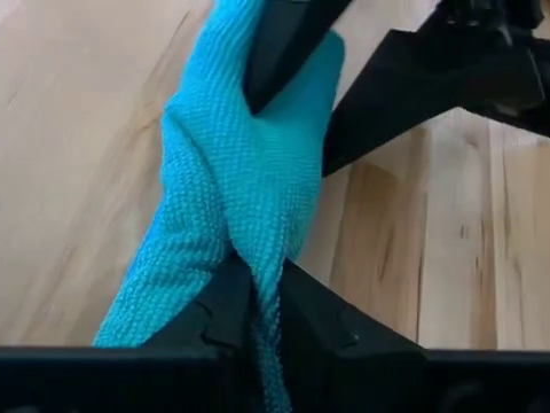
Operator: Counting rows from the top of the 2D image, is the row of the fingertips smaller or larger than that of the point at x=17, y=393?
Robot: Smaller
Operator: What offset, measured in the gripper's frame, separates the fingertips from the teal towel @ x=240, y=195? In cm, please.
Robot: Left by 0.7 cm / up by 2.2 cm / forward by 0.7 cm
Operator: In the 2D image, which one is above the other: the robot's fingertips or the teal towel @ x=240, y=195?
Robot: The teal towel @ x=240, y=195
